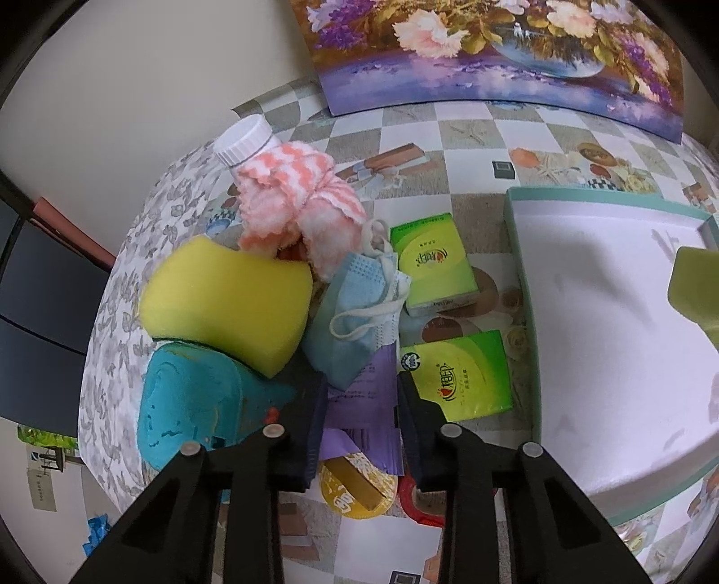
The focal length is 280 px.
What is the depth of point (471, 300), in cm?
16.6
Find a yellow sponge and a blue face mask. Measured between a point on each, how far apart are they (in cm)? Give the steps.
Yellow sponge: pixel (243, 305), depth ≈ 13.6 cm
Blue face mask: pixel (355, 321), depth ≈ 14.9 cm
Gap across the image ≈ 6.0 cm
Depth gap = 14.9 - 13.6 = 1.3 cm
Straight-line distance = sqrt(gap across the image^2 + depth gap^2) = sqrt(6.0^2 + 1.3^2) = 6.1 cm
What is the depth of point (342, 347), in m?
0.147
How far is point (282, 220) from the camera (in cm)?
15.6
